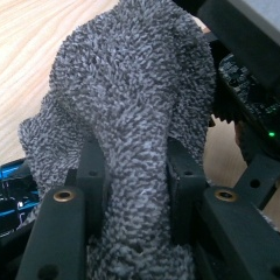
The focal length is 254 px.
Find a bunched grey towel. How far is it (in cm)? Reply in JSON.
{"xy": [133, 88], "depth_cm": 8.4}
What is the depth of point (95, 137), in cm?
9.3
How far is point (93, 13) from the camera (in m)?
0.28
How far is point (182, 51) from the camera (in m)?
0.09
